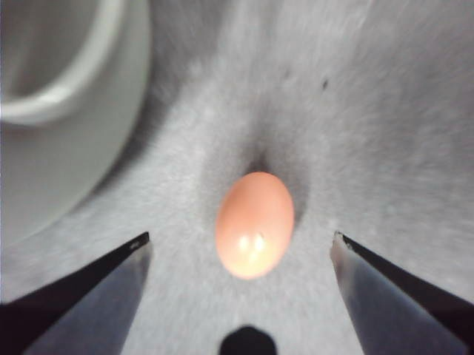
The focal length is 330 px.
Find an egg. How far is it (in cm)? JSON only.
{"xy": [255, 216], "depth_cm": 17.6}
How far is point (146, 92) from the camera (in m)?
0.22
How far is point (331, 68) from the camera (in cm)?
20.7
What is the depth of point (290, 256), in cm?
20.9
